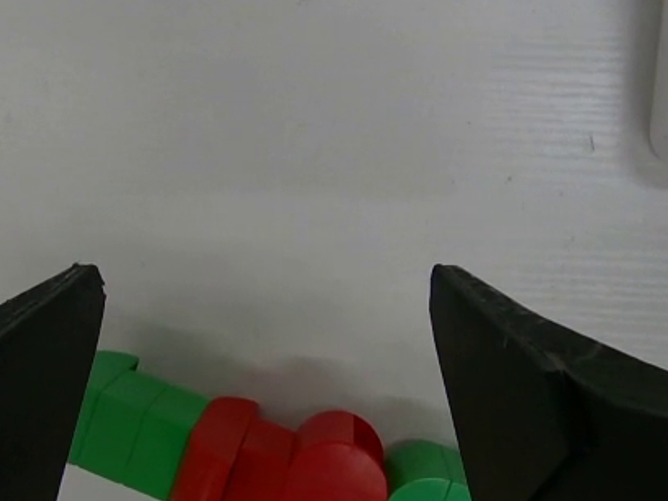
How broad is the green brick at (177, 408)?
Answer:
1.8 centimeters.
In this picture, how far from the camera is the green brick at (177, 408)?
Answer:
25.4 centimeters.
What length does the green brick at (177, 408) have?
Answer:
4.2 centimeters.
